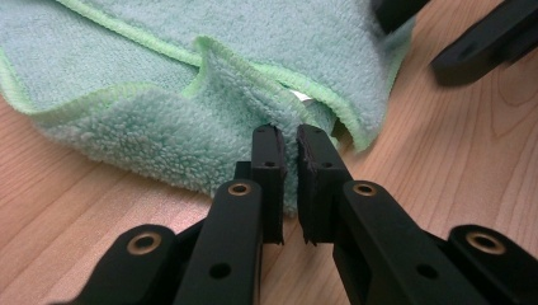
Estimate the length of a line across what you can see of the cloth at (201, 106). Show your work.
True span ≈ 13.4 cm
Opposite edges: (13, 106), (385, 106)
Span in the image = 385 − 13 = 372 px
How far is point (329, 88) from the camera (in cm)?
10.5
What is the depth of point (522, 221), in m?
0.118
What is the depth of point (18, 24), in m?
0.123
